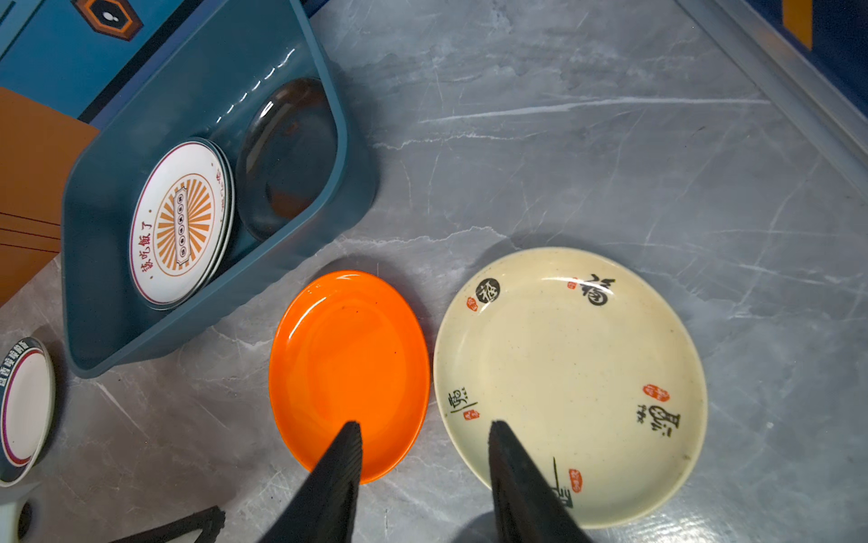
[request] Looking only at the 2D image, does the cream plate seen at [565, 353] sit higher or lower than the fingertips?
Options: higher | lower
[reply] higher
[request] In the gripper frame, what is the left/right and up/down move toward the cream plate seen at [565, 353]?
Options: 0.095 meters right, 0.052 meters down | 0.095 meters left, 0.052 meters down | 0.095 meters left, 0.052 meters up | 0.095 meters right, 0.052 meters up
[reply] 0.095 meters right, 0.052 meters down
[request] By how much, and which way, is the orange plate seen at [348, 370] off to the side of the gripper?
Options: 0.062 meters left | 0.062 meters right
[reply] 0.062 meters left
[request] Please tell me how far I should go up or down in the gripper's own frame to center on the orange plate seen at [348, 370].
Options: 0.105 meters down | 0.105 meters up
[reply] 0.105 meters down
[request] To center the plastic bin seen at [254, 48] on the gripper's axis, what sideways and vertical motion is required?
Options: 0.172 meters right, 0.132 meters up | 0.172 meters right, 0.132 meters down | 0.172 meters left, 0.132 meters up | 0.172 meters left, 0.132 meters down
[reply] 0.172 meters left, 0.132 meters up
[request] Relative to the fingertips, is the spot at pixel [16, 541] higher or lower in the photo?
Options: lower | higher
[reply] lower
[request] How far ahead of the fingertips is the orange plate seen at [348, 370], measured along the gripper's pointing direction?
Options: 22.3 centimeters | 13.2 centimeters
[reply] 13.2 centimeters
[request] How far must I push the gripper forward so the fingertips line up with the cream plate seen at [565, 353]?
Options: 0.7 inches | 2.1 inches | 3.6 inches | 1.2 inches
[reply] 3.6 inches
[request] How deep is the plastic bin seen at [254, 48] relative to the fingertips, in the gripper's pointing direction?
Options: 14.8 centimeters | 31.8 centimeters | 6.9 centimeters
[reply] 31.8 centimeters
